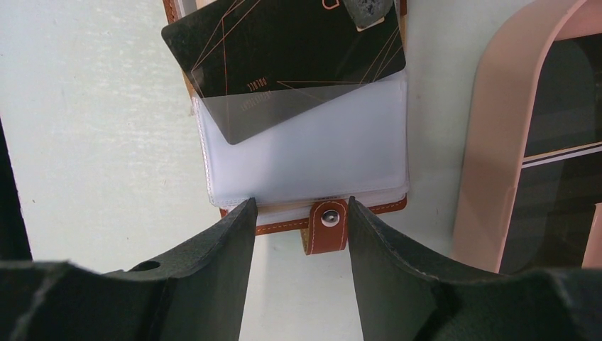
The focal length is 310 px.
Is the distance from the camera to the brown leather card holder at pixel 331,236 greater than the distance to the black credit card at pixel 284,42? yes
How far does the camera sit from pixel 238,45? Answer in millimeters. roughly 120mm
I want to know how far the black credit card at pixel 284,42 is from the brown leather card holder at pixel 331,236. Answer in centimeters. roughly 9.7cm
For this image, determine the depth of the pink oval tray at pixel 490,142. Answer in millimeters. roughly 143mm
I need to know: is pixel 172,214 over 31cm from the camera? no
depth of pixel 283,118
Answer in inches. roughly 5.3in
